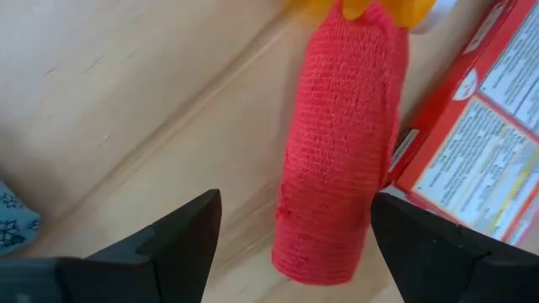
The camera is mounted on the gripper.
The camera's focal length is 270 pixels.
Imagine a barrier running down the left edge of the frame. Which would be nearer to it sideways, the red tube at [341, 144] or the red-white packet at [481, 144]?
The red tube
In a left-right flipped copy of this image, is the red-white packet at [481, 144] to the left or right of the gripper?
Left
